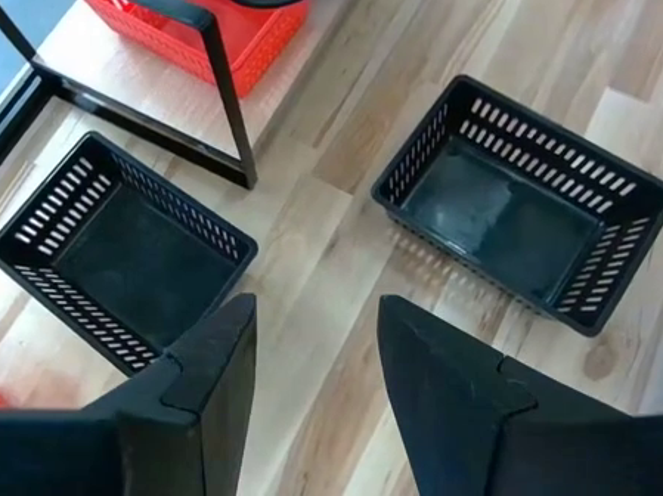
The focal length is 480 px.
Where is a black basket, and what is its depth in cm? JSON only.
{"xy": [496, 185], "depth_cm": 36.4}
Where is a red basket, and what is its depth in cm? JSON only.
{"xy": [176, 39], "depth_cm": 30.3}
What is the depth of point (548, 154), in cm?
33.5
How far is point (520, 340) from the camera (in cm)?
33.1
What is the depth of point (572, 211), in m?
0.352
